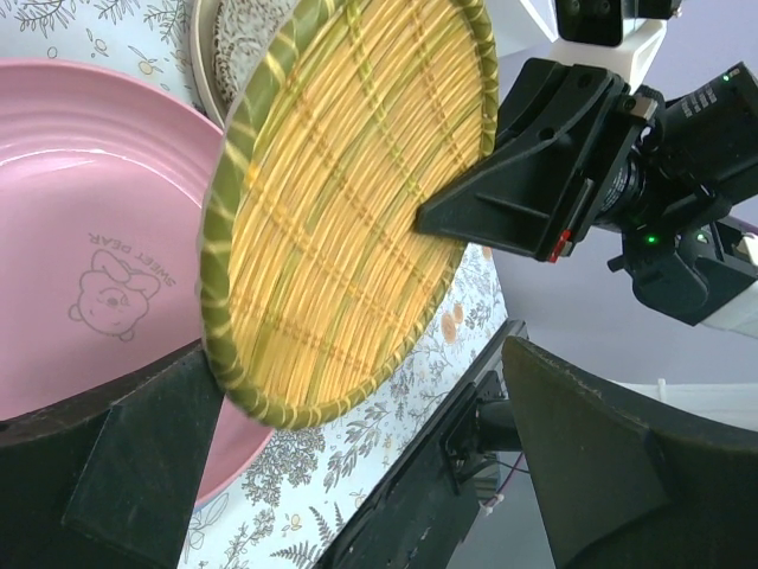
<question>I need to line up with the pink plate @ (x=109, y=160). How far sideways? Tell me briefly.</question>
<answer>12.4 centimetres left, approximately.</answer>
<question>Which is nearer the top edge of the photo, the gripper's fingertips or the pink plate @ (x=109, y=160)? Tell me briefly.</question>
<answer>The pink plate @ (x=109, y=160) is nearer the top of the photo than the gripper's fingertips.</answer>
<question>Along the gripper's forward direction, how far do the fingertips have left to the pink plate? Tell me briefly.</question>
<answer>10.6 centimetres from the fingertips.</answer>
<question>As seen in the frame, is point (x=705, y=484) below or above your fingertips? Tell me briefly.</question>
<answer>Point (x=705, y=484) appears below the fingertips in the frame.</answer>
